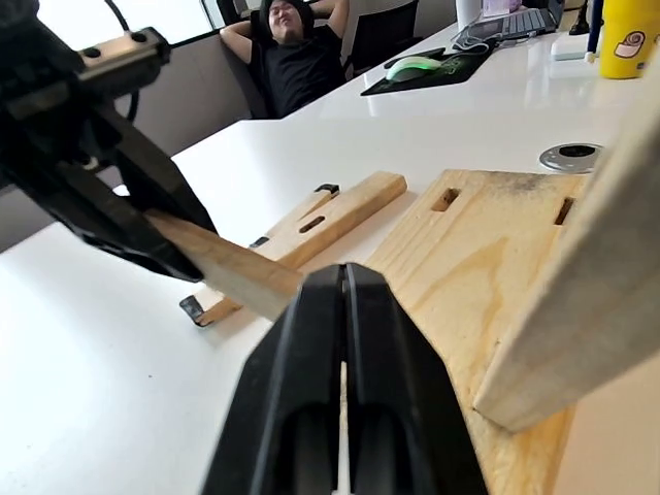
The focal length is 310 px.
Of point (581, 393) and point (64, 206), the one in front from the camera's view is point (581, 393).
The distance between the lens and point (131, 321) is 28.3 cm.
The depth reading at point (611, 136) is 31.0 cm.
